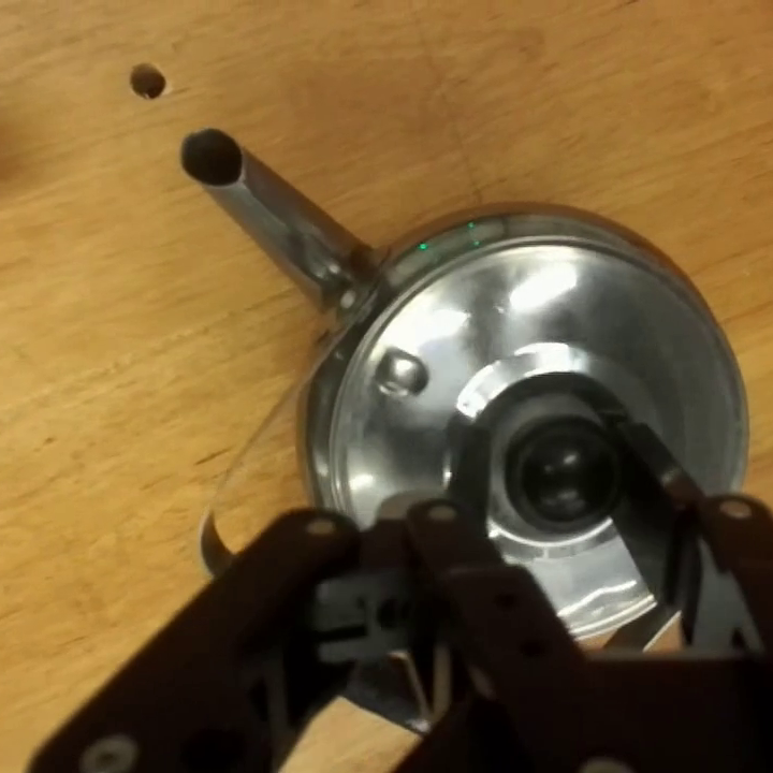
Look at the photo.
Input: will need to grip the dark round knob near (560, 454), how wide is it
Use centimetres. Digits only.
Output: 2.3
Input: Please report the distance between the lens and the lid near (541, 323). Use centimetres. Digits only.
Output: 17.1
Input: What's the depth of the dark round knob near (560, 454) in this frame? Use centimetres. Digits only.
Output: 16.0
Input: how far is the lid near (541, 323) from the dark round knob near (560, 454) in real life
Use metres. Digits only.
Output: 0.030
